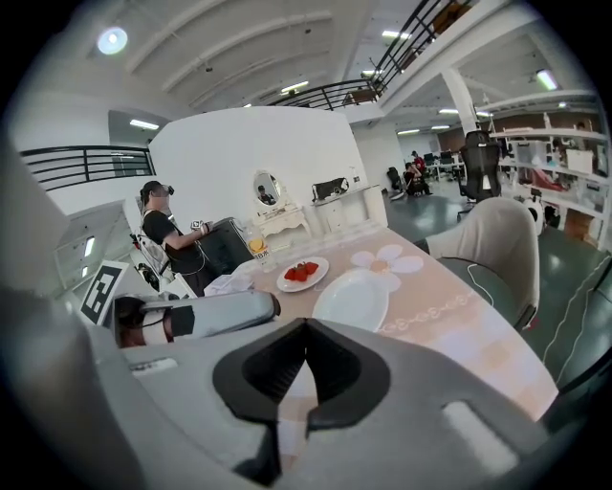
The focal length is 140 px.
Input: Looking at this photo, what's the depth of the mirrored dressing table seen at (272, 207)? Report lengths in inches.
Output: 94.2 in from the camera.
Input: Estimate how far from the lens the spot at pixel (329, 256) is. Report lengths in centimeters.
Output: 43.2 cm from the camera.
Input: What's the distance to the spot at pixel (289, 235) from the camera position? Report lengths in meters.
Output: 2.339 m from the camera.
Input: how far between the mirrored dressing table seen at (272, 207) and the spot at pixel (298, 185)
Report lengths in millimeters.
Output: Roughly 588 mm.
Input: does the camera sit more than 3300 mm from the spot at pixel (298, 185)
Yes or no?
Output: No.
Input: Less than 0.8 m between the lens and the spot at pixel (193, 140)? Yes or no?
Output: No.
